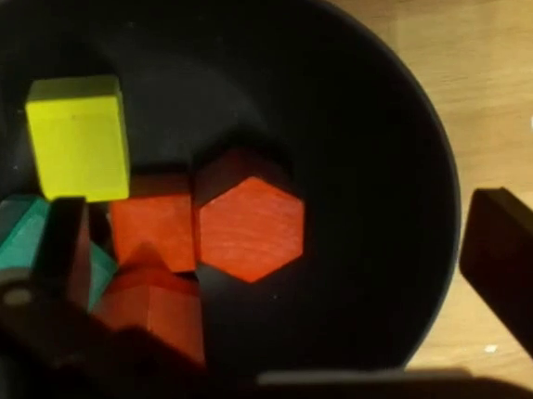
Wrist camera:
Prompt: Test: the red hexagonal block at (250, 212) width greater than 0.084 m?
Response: nope

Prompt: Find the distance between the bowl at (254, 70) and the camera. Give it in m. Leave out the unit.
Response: 0.219

